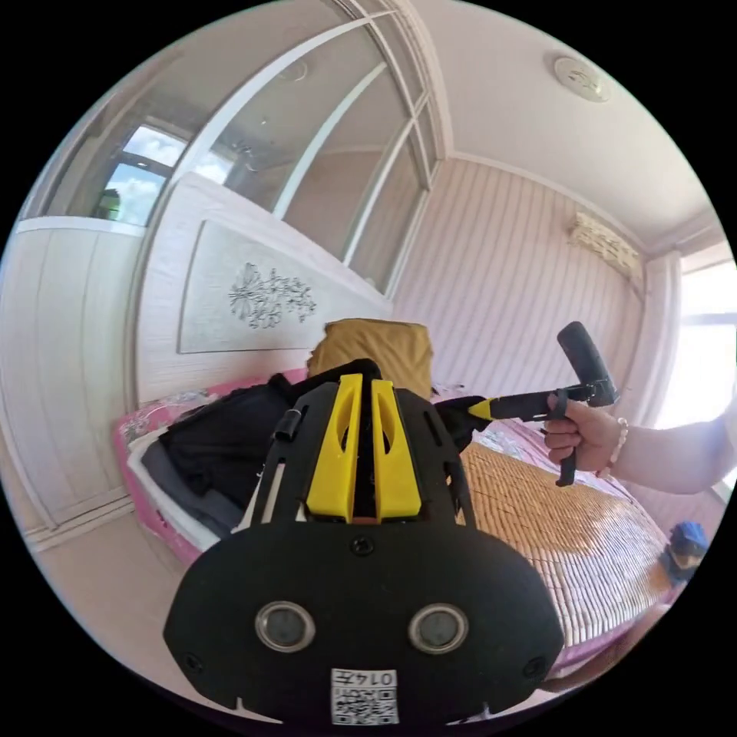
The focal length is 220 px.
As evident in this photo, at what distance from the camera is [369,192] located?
125.1cm

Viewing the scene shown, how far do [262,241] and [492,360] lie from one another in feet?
8.017

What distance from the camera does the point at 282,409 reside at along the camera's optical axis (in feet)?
1.670

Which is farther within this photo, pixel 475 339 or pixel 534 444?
pixel 475 339

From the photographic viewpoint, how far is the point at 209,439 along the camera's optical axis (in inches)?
13.44

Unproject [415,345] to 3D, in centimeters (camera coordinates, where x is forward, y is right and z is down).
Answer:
(68.0, 14.4, -9.8)

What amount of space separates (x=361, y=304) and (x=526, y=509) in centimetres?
159.2

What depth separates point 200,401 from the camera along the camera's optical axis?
0.553 metres

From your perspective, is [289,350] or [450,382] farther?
[450,382]

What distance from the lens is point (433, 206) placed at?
2177 mm

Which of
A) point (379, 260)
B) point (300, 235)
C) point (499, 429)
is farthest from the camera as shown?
point (379, 260)

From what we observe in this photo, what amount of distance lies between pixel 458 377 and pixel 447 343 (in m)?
0.416

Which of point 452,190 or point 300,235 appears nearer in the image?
point 300,235

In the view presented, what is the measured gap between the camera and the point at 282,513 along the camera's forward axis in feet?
0.184

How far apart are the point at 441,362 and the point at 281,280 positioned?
6.754 ft

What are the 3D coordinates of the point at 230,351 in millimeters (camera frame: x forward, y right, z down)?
(710, -528, -92)

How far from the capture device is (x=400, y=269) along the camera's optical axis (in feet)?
7.943

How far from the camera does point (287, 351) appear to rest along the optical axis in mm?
1002

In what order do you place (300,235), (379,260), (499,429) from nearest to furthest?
1. (300,235)
2. (499,429)
3. (379,260)

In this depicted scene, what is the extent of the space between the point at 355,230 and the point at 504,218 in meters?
2.034

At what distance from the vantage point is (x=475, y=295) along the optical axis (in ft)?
7.291

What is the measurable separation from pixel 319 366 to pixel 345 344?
0.346 feet

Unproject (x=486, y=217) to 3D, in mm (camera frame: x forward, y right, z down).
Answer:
(1978, 1404, -1917)
